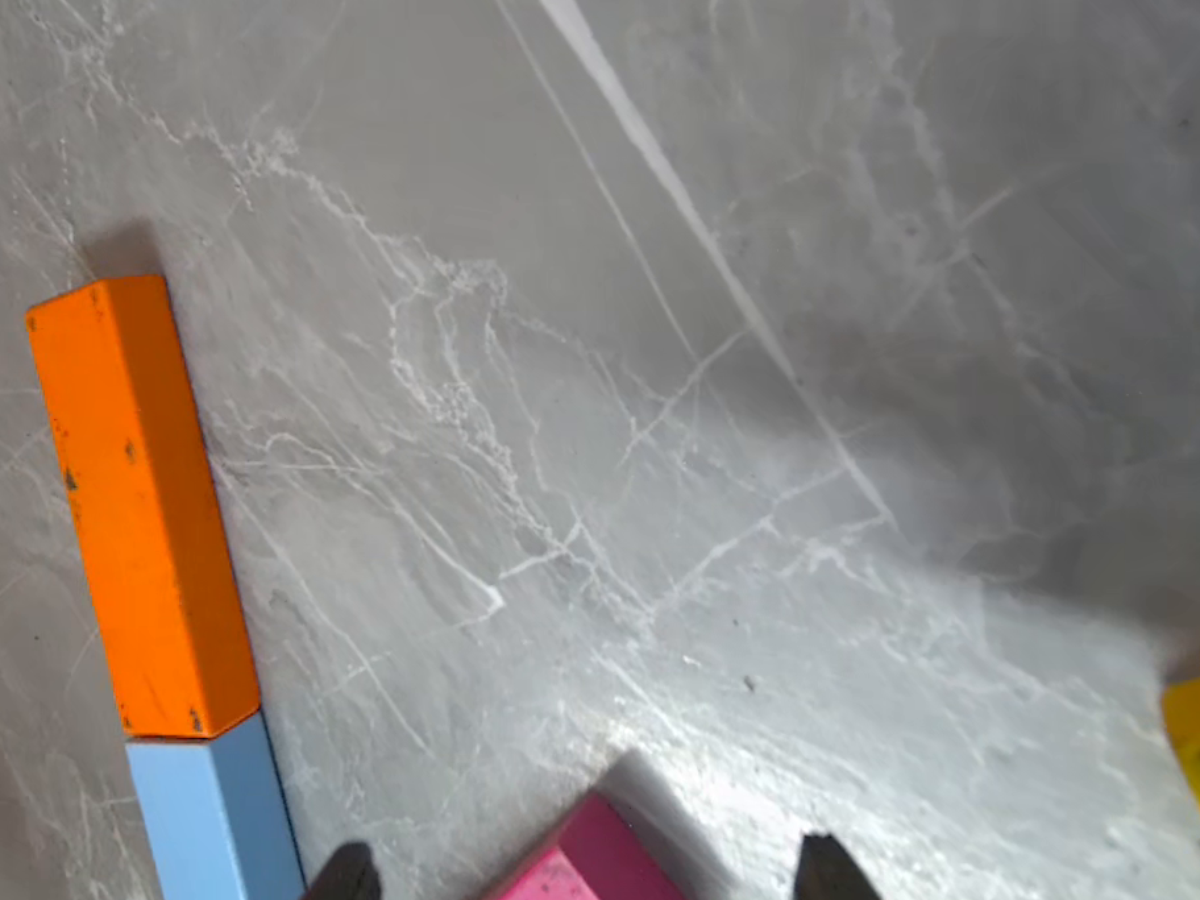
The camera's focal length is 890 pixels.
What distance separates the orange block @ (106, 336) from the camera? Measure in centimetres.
17.5 centimetres
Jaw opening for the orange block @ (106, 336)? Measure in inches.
1.2 inches
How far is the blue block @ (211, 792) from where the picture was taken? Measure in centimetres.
18.1 centimetres
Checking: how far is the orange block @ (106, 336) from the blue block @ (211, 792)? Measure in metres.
0.089 metres
